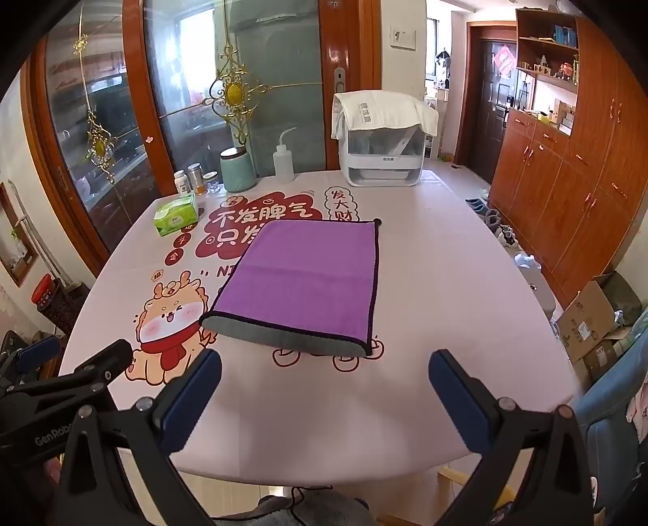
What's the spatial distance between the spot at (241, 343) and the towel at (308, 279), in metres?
about 0.175 m
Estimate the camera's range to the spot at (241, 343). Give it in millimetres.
about 390 mm
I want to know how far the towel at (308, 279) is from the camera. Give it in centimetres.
about 47.6 cm
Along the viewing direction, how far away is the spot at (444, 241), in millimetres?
about 548 mm
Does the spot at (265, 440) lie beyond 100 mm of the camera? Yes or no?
yes
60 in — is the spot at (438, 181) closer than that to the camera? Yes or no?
yes
